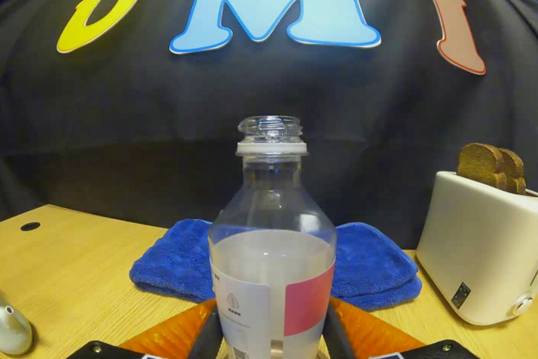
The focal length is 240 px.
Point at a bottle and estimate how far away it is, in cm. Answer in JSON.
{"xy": [270, 232], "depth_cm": 8.8}
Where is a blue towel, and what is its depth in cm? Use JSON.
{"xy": [375, 274], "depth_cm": 24.6}
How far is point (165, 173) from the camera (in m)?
0.399
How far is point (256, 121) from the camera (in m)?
0.095
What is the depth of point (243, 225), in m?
0.092
